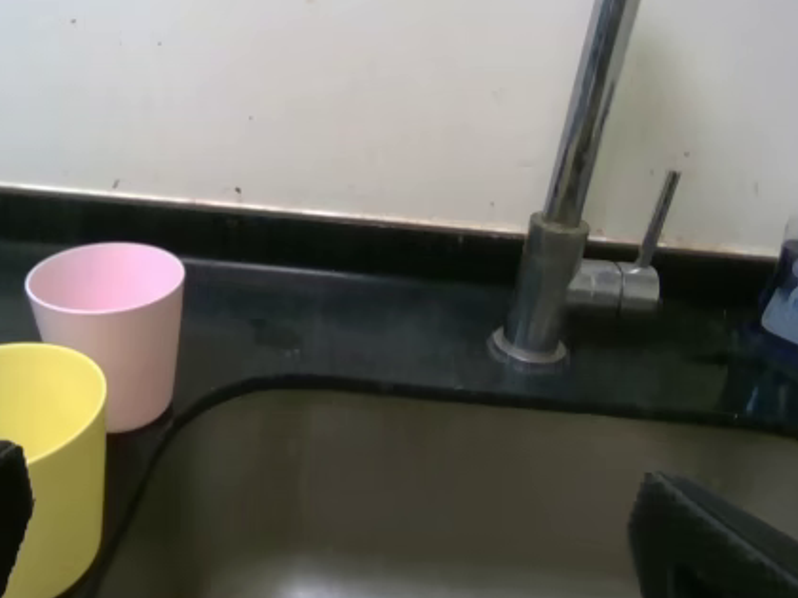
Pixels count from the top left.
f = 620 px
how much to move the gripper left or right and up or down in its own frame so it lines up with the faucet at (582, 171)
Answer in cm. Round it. Move the gripper 15cm right and 5cm down.
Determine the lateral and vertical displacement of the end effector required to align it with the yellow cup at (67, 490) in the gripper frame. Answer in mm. It's 95mm left and 96mm down.
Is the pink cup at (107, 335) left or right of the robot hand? My answer: left.
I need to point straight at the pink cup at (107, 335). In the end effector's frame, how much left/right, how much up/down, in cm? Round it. The gripper should go 11cm left and 9cm down.
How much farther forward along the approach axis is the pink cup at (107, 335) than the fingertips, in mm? 172mm in the pointing direction.
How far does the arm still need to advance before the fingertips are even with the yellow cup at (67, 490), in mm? 85mm ahead.
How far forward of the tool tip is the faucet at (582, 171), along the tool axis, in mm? 289mm along the approach axis.
